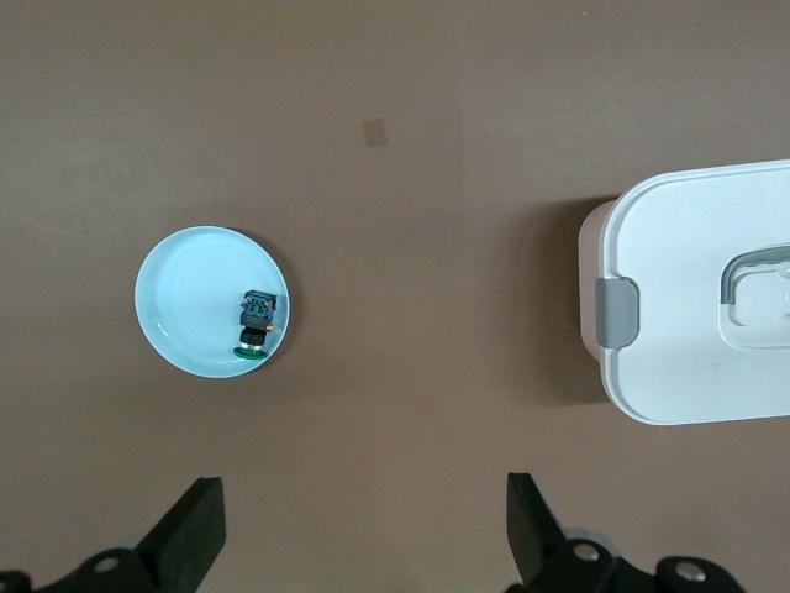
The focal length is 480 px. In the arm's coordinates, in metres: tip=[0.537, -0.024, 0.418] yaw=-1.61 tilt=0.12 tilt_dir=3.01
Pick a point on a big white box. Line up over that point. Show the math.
Big white box: at (690, 248)
Where the gripper would land: (394, 281)
Offset right in the picture: about 0.263 m
Offset up in the picture: about 0.049 m
Picture right, in the arm's axes = (cos(yaw), sin(yaw)) = (cos(-1.61), sin(-1.61)) = (-0.039, -0.999)
Picture up, in the arm's axes = (-sin(yaw), cos(yaw)) = (0.999, -0.039)
Move = offset right * picture right + offset up * picture up = 0.263 * (-0.039, -0.999) + 0.049 * (0.999, -0.039) = (0.039, -0.265) m
Goal = tip + move = (0.537, -0.024) + (0.039, -0.265) = (0.576, -0.289) m
Distance to move = sqrt(0.039^2 + (-0.265)^2) = 0.268 m
Already lined up (within 0.02 m)? 0.268 >= 0.02, so no
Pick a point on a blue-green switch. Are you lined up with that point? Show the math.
Blue-green switch: at (256, 321)
Where the gripper would land: (394, 281)
Offset right in the picture: about -0.162 m
Offset up in the picture: about -0.038 m
Picture right, in the arm's axes = (cos(yaw), sin(yaw)) = (cos(-1.61), sin(-1.61)) = (-0.039, -0.999)
Picture up, in the arm's axes = (-sin(yaw), cos(yaw)) = (0.999, -0.039)
Move = offset right * picture right + offset up * picture up = -0.162 * (-0.039, -0.999) + (-0.038) * (0.999, -0.039) = (-0.032, 0.163) m
Goal = tip + move = (0.537, -0.024) + (-0.032, 0.163) = (0.505, 0.139) m
Distance to move = sqrt((-0.032)^2 + 0.163^2) = 0.166 m
Lined up (within 0.02 m)? 0.166 >= 0.02, so no
